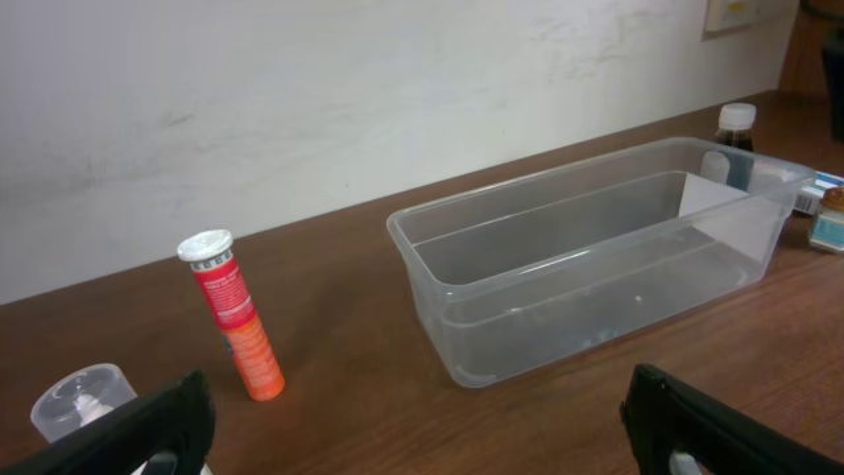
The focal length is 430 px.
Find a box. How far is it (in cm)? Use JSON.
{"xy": [558, 257], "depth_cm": 28.0}
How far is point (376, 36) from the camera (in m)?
0.579
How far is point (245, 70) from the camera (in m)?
0.540
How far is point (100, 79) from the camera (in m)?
0.490
